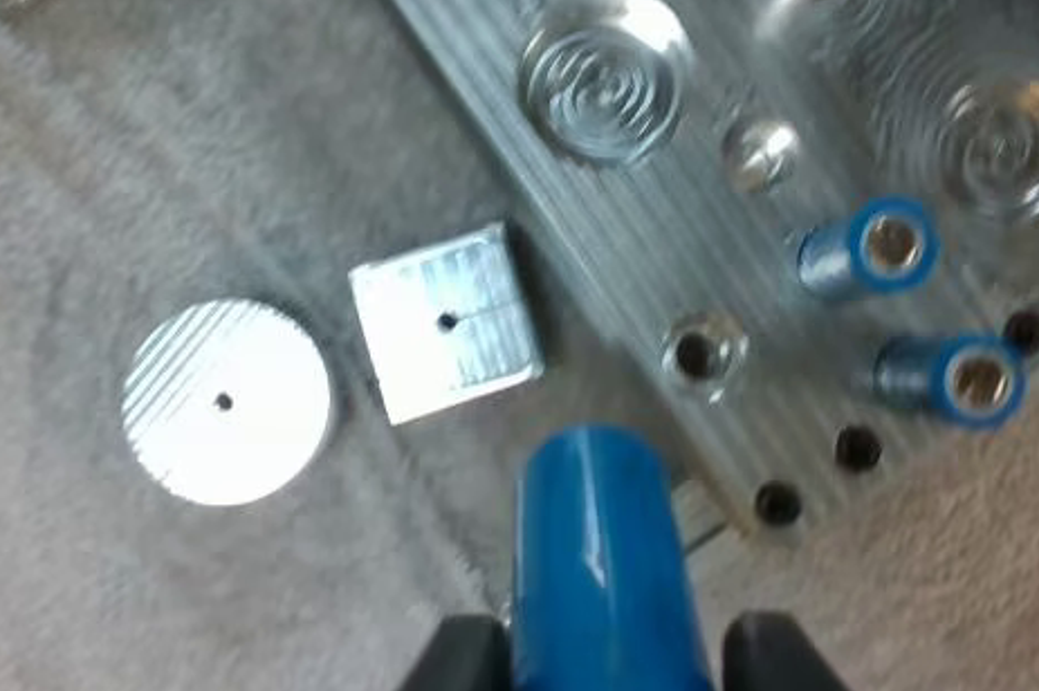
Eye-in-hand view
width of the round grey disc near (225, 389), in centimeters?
5.1 centimeters
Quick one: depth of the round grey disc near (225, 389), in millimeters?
339 millimeters
